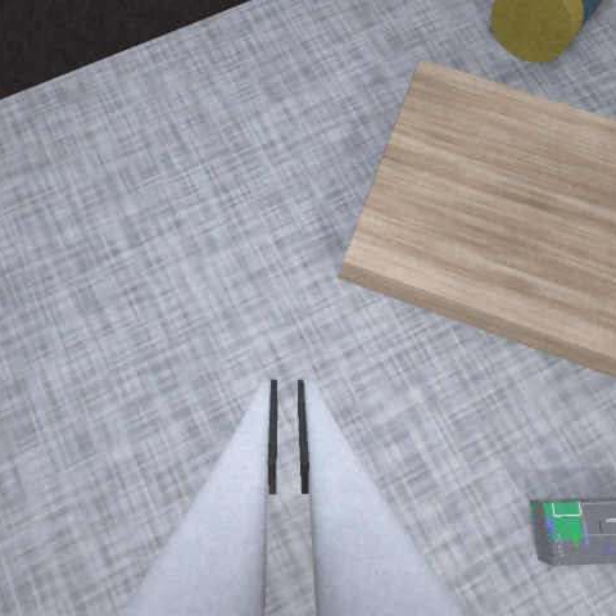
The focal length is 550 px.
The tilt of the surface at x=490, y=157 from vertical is 90 deg.
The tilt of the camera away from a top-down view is 16 deg.
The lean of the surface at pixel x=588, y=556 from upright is 88 deg.
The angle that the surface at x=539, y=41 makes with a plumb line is 0 deg.
